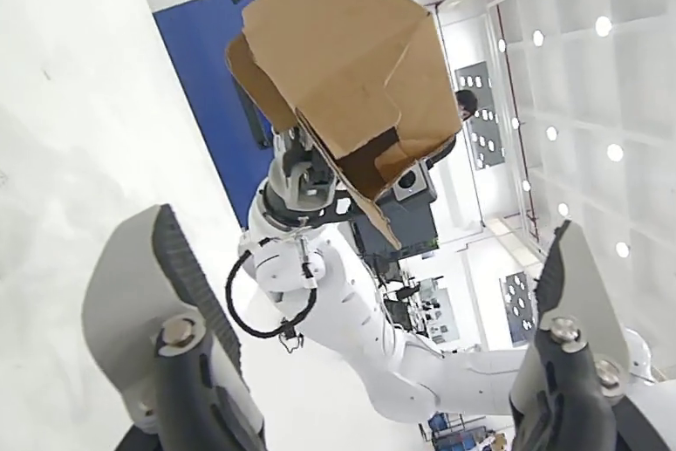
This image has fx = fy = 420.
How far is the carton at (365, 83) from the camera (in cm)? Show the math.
True span ~ 8.2 cm
Edges: (314, 135), (431, 16)
Span in pixels = sqrt((431 - 314)**2 + (135 - 16)**2) = 167 px
Distance = focal length * true span / span in pixels = 420 * 8.2 / 167 = 20.6 cm
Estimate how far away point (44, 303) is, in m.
0.305
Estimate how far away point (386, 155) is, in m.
0.249
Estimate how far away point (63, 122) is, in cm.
37.8
